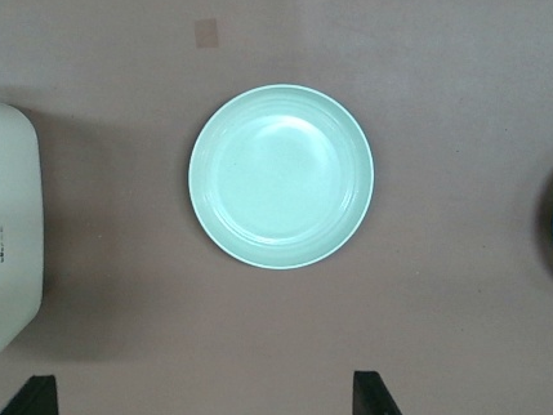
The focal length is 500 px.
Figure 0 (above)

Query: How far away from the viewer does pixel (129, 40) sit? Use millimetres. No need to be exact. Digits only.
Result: 516
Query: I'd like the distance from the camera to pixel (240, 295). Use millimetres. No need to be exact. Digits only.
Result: 576
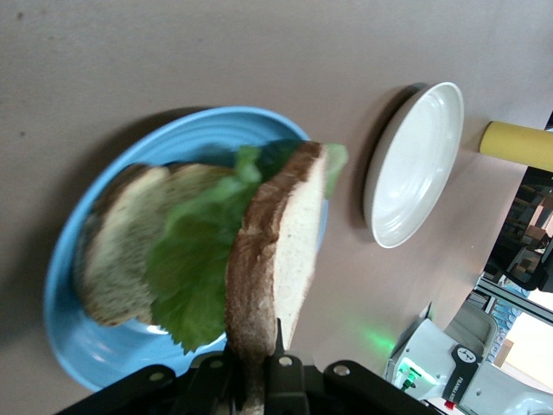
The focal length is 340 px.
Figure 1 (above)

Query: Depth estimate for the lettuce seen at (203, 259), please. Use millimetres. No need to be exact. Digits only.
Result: 170
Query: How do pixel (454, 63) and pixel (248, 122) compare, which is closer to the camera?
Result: pixel (248, 122)
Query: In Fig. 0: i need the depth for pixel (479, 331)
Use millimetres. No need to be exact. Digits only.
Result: 620
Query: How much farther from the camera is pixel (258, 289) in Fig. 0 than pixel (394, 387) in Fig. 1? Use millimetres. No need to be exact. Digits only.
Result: 475
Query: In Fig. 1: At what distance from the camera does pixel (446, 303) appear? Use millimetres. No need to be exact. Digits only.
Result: 1006
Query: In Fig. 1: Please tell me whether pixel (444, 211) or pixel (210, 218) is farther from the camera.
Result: pixel (444, 211)
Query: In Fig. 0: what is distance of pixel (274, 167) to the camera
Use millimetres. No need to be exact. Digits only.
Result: 551
